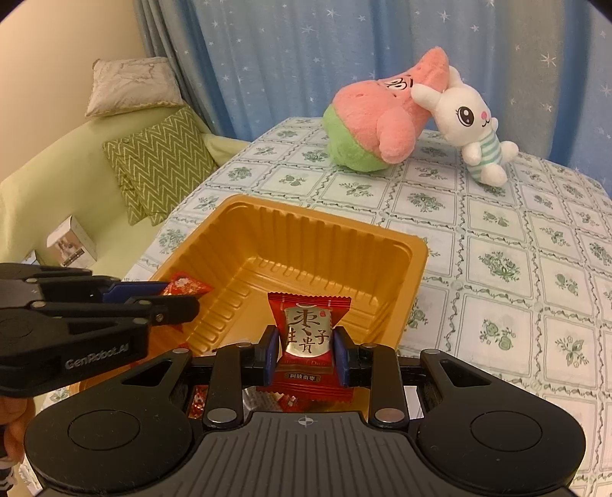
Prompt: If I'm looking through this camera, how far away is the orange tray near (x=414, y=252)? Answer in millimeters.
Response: 223

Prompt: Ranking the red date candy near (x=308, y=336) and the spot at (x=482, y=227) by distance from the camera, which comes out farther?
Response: spot at (x=482, y=227)

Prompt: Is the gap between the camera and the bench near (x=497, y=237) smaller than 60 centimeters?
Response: Yep

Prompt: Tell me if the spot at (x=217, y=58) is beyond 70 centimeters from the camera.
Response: Yep

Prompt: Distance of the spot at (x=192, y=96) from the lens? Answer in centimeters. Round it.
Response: 107

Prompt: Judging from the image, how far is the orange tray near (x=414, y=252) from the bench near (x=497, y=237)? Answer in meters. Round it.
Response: 0.17

